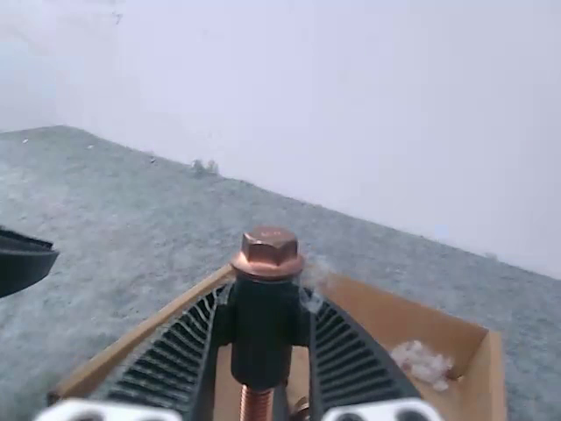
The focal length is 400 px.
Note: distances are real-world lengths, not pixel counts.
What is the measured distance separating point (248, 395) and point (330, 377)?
5.1cm

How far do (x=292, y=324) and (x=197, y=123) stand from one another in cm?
40.1

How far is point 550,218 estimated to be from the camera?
351 millimetres

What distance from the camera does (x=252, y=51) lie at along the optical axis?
42.0 cm

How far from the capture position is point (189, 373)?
0.086 meters

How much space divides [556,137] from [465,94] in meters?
0.082

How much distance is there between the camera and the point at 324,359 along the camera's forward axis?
0.293 feet

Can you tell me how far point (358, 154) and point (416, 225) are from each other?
0.306 ft

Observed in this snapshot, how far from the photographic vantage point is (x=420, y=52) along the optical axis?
1.166ft

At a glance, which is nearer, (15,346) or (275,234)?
(275,234)

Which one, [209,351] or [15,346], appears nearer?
[209,351]

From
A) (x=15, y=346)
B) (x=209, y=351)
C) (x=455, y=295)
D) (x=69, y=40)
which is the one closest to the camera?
(x=209, y=351)

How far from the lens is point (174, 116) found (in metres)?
0.491

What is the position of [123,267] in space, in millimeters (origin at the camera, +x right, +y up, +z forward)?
(-116, -45, 300)

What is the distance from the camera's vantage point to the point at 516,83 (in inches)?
13.10

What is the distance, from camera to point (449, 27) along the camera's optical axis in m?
0.341

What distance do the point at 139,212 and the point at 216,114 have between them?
15.2 centimetres

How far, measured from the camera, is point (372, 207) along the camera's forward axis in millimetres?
418

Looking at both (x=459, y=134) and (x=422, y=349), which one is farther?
(x=459, y=134)

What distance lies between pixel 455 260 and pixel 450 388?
0.552 feet

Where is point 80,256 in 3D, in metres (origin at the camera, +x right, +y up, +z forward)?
(-0.151, -0.038, 0.307)

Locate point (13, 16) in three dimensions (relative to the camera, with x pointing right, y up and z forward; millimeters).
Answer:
(-381, 277, 571)

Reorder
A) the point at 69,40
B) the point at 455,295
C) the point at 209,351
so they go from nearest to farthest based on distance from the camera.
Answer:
the point at 209,351
the point at 455,295
the point at 69,40
